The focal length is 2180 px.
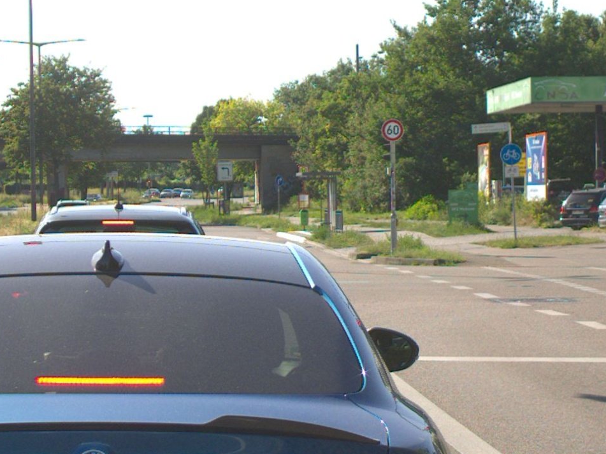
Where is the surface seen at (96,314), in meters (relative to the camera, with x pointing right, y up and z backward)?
(-0.45, -0.19, -4.76)

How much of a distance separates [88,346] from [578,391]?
544 inches

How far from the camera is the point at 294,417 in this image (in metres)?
4.93

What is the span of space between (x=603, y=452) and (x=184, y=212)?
4.01 metres

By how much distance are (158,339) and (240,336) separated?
0.40 metres

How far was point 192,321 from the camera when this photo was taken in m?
5.14

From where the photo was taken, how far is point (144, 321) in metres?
5.02

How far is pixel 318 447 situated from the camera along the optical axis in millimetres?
4582

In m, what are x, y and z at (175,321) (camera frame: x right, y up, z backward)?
(-0.30, -0.22, -5.17)

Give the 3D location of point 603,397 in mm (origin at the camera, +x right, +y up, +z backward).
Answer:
(2393, -1356, -17580)

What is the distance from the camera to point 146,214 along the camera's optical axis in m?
15.6

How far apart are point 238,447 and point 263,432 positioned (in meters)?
0.29

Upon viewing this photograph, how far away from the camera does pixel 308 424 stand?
4.93 metres

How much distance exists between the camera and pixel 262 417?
4885 mm

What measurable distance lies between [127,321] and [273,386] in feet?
1.22

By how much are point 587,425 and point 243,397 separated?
10825mm

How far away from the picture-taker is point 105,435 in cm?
465

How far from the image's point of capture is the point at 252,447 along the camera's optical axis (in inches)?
180
